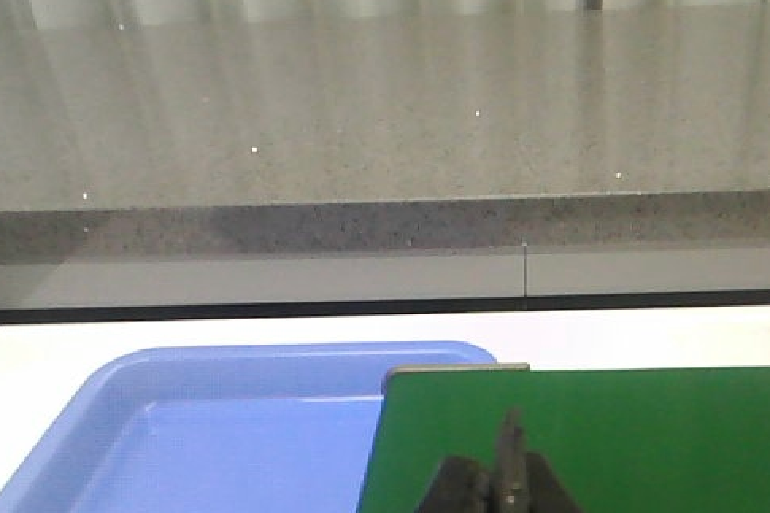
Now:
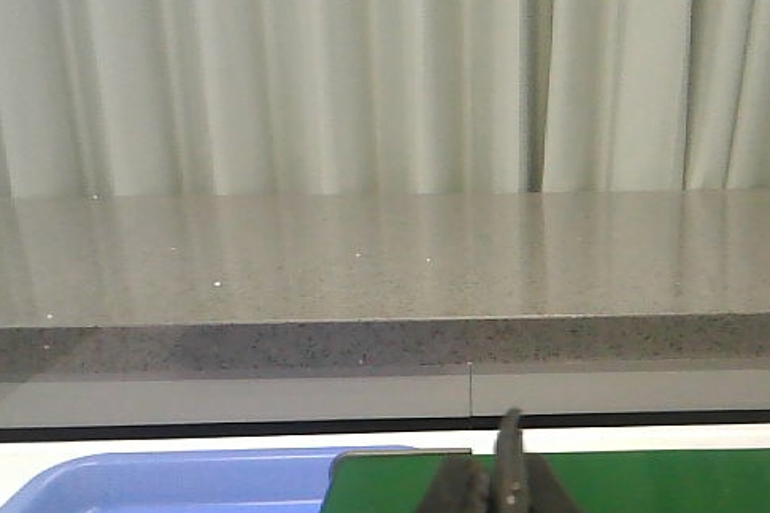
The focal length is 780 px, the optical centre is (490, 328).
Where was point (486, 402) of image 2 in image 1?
[541, 281]
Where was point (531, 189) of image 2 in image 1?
[589, 5]
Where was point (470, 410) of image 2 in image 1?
[525, 290]
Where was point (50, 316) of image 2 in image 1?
[85, 195]
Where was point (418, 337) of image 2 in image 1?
[469, 217]
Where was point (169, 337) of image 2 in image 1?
[209, 219]
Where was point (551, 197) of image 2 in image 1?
[613, 17]
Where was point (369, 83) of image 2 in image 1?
out of view
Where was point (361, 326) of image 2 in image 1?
[408, 206]
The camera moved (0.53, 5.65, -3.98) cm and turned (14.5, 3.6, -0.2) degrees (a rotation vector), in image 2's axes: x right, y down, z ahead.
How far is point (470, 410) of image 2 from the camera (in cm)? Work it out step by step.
Same point in image 1: (525, 290)
Lens distortion: small
With the camera's turn undone = (525, 290) rotated by (-14.5, -3.6, 0.2) degrees = (476, 490)
Shift in y = 490 − 410 = 80 px
Pixels from centre = 490 − 328 = 162 px
Depth = (focal length × move down − pixels from centre × move ahead) ÷ shift = (780 × 5.65 − 162 × (-3.98)) ÷ 80 = (4407 − (-644.76)) ÷ 80 = 5051.76 ÷ 80 = 63.1 cm
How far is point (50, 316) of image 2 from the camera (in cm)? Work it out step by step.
Same point in image 1: (85, 195)
Lens distortion: small
With the camera's turn undone = (85, 195) rotated by (-14.5, -3.6, 0.2) degrees = (26, 391)
Shift in y = 391 − 316 = 75 px
Pixels from centre = 391 − 328 = 63 px
Depth = (focal length × move down − pixels from centre × move ahead) ÷ shift = (780 × 5.65 − 63 × (-3.98)) ÷ 75 = (4407 − (-250.74)) ÷ 75 = 4657.74 ÷ 75 = 62.1 cm
